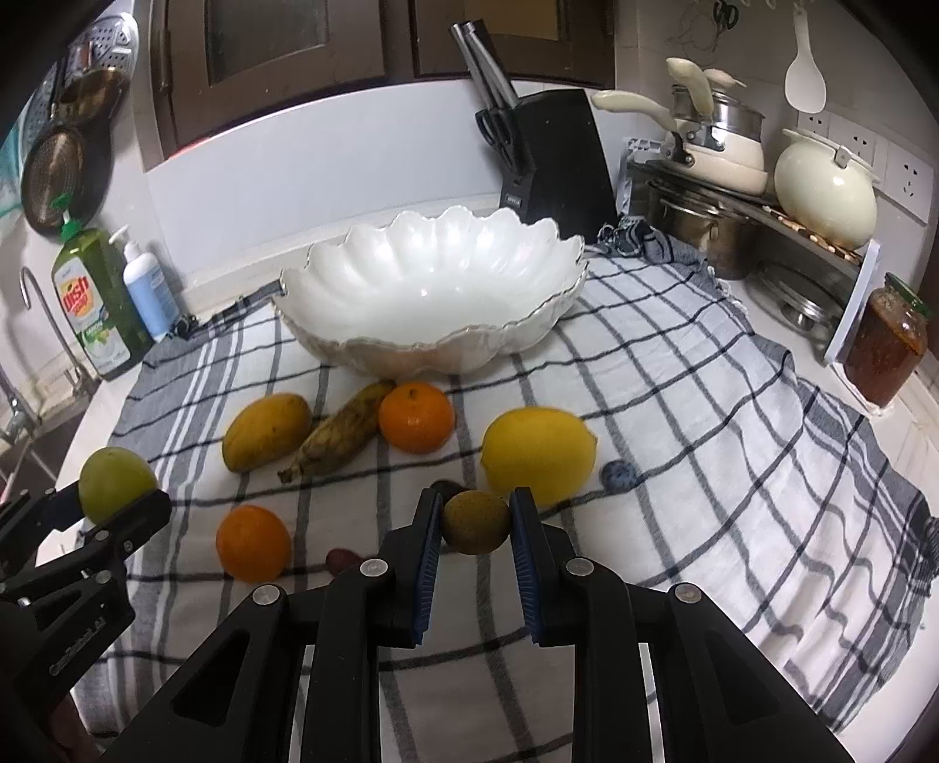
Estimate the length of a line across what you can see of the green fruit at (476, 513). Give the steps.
True size ≈ 2.1 cm
Opposite edges: (476, 490), (476, 554)
Size in the image = 554 - 490 = 64 px
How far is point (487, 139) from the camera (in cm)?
38.6
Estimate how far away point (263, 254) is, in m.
0.427
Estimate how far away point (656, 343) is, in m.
0.305
